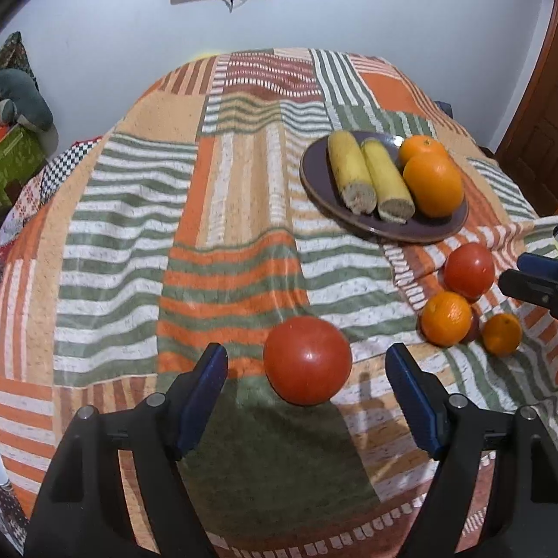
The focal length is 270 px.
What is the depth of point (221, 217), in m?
0.234
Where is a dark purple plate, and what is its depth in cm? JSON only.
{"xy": [317, 173], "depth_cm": 25.9}
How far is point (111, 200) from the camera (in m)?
0.201
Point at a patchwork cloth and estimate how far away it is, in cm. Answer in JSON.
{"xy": [185, 236], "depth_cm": 21.3}
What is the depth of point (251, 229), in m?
0.223
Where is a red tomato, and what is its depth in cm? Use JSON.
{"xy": [307, 356], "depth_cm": 12.7}
